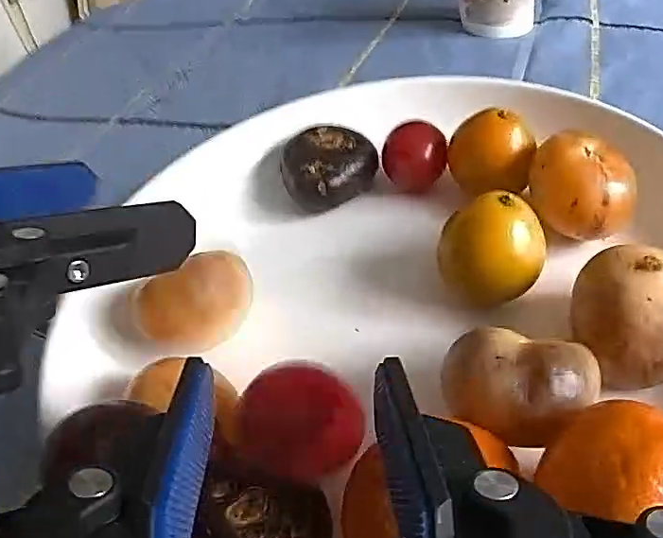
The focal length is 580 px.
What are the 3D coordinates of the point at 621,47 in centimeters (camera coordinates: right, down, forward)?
(19.6, -14.3, 33.3)

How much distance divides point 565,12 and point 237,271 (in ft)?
1.07

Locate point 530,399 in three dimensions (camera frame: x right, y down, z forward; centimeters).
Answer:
(5.0, 3.3, 13.8)

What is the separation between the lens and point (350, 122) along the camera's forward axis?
0.27 metres

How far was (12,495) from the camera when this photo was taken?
0.19m

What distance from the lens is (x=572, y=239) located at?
0.22m

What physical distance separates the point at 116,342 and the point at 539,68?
0.29 metres

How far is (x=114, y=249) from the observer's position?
12.9cm

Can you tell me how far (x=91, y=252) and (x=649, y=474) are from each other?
0.429 feet

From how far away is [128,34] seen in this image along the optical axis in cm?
52.1

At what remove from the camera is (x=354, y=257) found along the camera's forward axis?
0.24 meters

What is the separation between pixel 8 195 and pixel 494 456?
160mm

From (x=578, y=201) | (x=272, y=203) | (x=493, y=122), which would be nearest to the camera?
(x=578, y=201)

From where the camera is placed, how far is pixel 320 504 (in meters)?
0.15

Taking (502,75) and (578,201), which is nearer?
(578,201)

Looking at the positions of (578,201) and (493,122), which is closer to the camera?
(578,201)

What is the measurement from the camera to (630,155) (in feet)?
0.72
